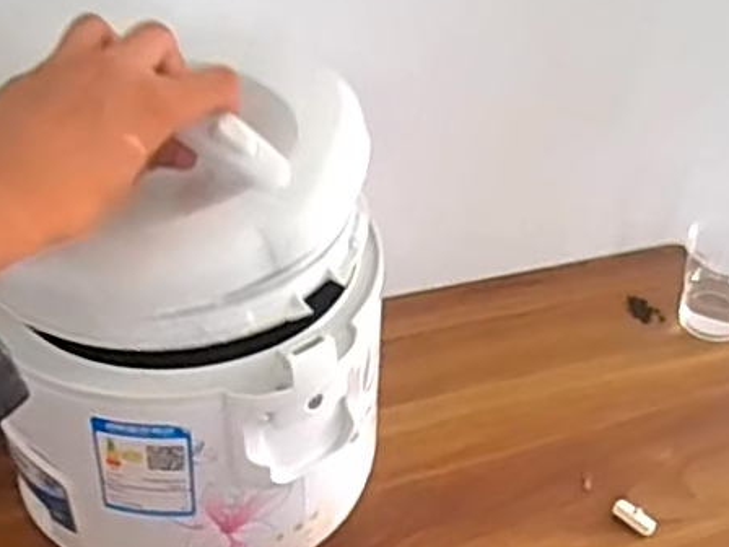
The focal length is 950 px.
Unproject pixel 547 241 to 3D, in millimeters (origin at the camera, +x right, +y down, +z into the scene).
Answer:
(153, -26, 789)

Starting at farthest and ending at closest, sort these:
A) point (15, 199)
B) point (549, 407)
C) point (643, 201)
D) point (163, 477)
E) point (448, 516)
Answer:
1. point (643, 201)
2. point (549, 407)
3. point (448, 516)
4. point (163, 477)
5. point (15, 199)

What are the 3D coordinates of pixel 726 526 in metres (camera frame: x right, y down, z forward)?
(0.223, 0.156, 0.584)

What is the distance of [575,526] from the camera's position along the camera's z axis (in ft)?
1.899

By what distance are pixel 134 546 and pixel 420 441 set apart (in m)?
0.210

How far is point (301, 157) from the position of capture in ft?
1.453

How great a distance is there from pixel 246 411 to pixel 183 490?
0.211 feet

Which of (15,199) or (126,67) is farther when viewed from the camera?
(126,67)

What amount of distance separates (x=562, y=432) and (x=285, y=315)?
0.267 metres

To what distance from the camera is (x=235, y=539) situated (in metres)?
0.492

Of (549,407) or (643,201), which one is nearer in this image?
(549,407)

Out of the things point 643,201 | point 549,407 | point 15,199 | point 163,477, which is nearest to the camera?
point 15,199

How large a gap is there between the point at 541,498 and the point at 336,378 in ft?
0.714

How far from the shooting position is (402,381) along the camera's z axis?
66.9 cm

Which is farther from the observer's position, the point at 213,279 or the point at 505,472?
the point at 505,472

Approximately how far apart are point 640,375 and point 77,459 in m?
0.408

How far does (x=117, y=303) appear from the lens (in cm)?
41.5

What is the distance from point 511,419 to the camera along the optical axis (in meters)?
0.650

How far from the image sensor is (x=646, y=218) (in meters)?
0.790

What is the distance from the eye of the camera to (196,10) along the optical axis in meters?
0.682

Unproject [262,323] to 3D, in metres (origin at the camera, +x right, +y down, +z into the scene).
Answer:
(-0.048, 0.023, 0.450)

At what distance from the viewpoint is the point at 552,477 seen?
0.609 m

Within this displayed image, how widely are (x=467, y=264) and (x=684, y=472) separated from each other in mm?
245
